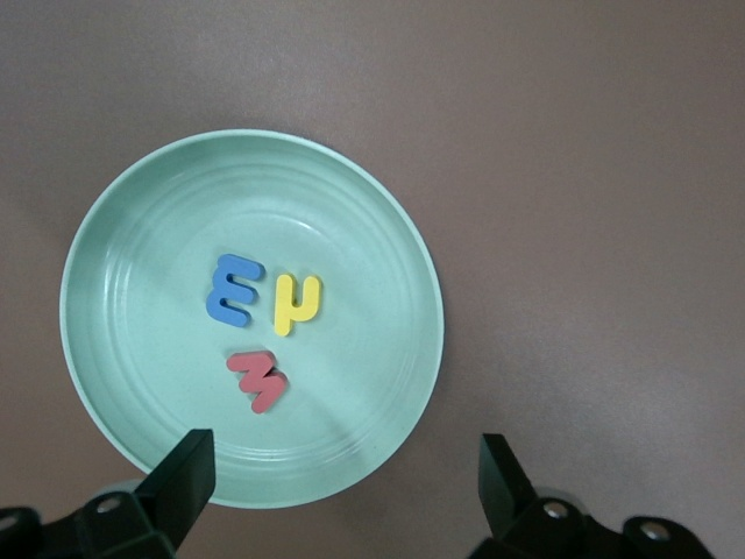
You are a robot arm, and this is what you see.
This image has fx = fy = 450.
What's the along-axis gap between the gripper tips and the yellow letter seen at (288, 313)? Close to 8.6 cm.
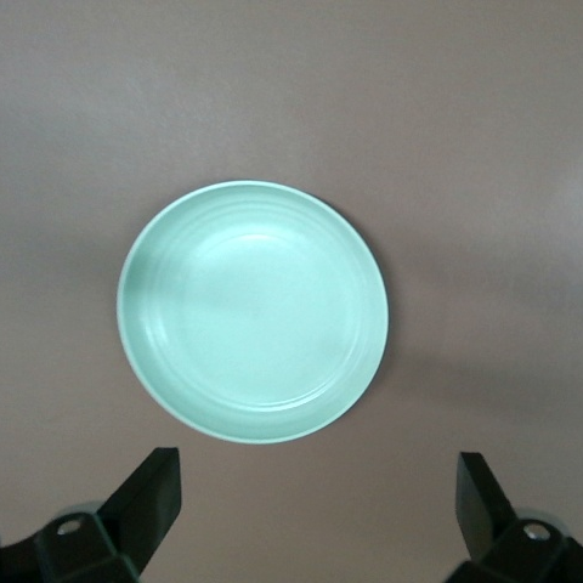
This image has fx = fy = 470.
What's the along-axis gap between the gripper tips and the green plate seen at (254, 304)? Close to 20.8 cm.
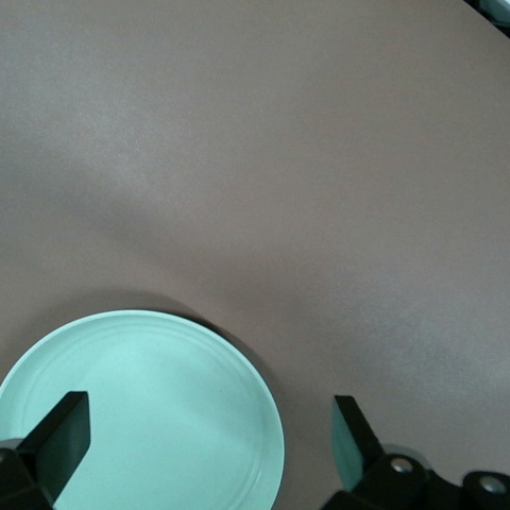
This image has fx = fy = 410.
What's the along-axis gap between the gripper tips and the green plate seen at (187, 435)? Close to 12.9 cm.
